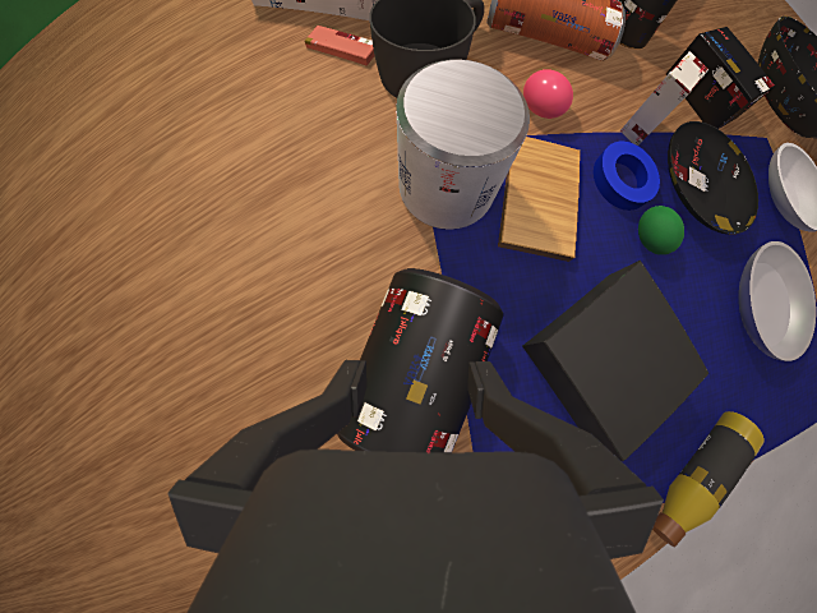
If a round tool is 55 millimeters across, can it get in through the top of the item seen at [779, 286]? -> Yes
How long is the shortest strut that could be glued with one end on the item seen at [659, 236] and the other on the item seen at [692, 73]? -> 68 millimeters
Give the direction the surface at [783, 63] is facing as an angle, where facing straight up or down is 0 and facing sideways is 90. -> 83 deg
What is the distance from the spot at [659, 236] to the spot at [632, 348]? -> 97 millimeters
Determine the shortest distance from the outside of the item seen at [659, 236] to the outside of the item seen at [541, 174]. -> 54 millimeters
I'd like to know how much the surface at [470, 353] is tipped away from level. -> 37 deg
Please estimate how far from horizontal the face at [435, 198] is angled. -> 90 deg
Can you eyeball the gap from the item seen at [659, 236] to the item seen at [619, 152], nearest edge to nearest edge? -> 7 millimeters
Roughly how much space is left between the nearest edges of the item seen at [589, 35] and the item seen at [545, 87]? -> 47 millimeters
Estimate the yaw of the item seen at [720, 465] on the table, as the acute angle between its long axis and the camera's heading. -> 44 deg
